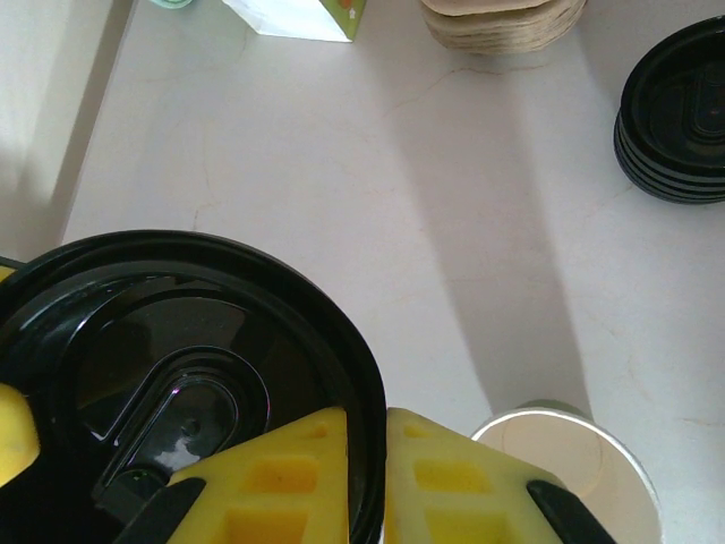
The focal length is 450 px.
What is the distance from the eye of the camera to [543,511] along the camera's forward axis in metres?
0.06

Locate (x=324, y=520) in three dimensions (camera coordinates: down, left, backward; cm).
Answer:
(3.1, 0.4, -5.5)

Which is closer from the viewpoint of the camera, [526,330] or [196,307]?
[196,307]

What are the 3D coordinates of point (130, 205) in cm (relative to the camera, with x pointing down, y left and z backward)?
(-7.3, 25.3, -48.7)

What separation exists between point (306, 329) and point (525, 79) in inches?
12.26

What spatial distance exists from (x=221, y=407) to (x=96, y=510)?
0.04 m

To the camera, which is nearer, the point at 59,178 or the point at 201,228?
the point at 201,228

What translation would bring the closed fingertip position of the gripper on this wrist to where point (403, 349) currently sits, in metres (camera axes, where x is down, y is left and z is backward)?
(0.026, -0.032, -0.251)

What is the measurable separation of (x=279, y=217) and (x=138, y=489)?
315mm

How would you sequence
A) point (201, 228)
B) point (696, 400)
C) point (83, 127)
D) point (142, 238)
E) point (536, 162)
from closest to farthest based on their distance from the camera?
point (142, 238)
point (696, 400)
point (536, 162)
point (201, 228)
point (83, 127)

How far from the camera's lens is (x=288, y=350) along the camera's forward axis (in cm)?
10.2

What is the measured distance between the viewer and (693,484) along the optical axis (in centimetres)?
26.4

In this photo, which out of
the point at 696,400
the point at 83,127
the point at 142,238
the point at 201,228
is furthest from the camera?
the point at 83,127

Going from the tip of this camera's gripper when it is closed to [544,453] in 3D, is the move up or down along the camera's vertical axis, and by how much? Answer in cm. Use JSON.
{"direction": "down", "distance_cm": 8.9}

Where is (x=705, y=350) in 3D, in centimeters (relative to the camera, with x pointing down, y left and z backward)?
(4.8, -21.0, -26.8)

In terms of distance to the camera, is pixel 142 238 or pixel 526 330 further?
pixel 526 330

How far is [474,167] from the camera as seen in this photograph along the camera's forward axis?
1.105 feet

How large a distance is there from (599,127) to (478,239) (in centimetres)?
11.1

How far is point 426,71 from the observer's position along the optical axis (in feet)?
1.18

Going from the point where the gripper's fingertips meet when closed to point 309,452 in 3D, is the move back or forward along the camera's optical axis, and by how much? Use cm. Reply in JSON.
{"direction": "back", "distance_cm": 2.2}

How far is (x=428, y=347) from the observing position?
33.7cm

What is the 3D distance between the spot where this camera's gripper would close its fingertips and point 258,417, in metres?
0.03

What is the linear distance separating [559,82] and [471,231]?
0.403ft

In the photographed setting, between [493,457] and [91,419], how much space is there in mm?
91

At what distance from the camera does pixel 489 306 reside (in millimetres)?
322

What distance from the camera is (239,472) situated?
0.217 feet

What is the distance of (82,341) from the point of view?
0.324ft
